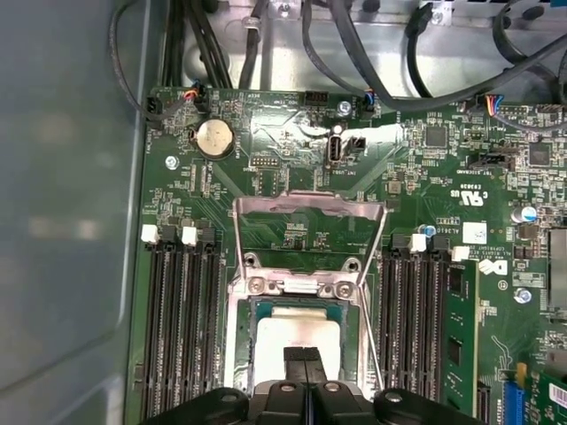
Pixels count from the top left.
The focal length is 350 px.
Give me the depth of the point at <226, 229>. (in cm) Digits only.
19.3

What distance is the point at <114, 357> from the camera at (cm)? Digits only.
17.7

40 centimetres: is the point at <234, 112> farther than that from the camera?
no

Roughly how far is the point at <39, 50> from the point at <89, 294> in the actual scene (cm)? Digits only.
9.7

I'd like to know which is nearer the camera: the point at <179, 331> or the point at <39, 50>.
point at <39, 50>

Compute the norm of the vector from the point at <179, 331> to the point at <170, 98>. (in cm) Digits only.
12.9

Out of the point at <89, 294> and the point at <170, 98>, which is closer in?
point at <89, 294>

